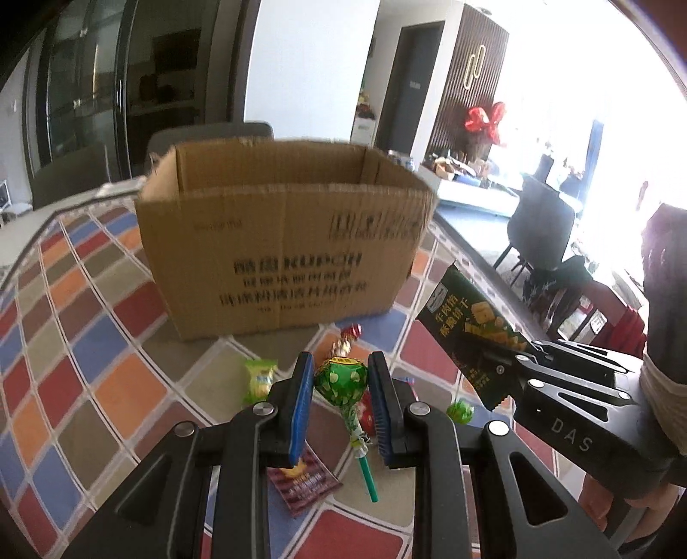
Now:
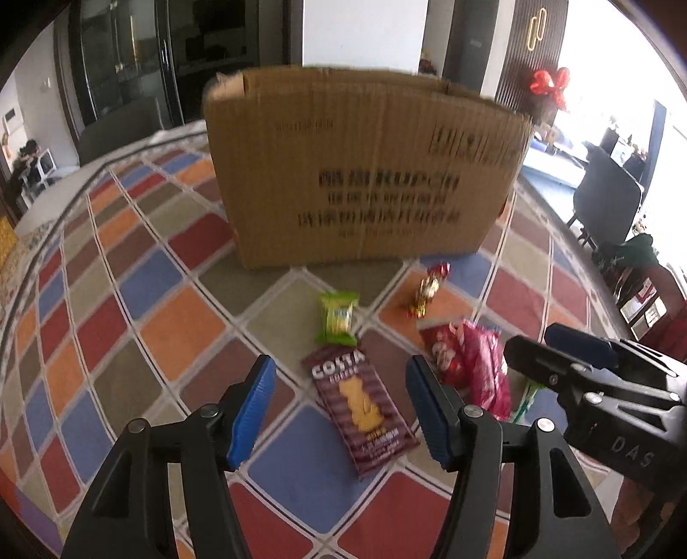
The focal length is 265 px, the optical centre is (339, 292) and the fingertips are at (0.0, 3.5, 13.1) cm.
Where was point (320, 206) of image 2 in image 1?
[238, 289]
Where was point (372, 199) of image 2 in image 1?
[282, 281]
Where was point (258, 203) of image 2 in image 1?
[186, 287]
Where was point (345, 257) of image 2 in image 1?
[266, 326]
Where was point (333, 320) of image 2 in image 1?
[256, 384]
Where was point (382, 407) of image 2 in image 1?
[304, 456]
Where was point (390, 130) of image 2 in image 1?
[292, 223]
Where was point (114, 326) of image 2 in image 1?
[71, 387]
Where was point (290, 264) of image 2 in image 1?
[219, 334]
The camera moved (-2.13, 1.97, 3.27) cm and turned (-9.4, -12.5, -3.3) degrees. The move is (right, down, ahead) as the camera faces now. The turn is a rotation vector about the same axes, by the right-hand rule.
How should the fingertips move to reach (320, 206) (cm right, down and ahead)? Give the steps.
Same point in image 1: (238, 289)
Lens distortion: too large to triangulate
Depth ≈ 17.7 cm
Right of the camera ≈ -1.3 cm
Down from the camera ≈ -6.0 cm
From the fingertips = (right, down, depth) - fingertips = (-1.3, -6.0, 17.7) - (0.0, 3.5, 13.1) = (-1.3, -9.5, 4.6) cm
Would closing now pinch that exact spot? no
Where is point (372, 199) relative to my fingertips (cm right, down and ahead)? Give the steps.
Same point in image 1: (282, 281)
Lens distortion: too large to triangulate
Depth ≈ 17.7 cm
Right of the camera ≈ 2.3 cm
Down from the camera ≈ -6.5 cm
From the fingertips = (right, down, depth) - fingertips = (2.3, -6.5, 17.7) - (0.0, 3.5, 13.1) = (2.3, -10.0, 4.6) cm
Would closing now pinch that exact spot? no
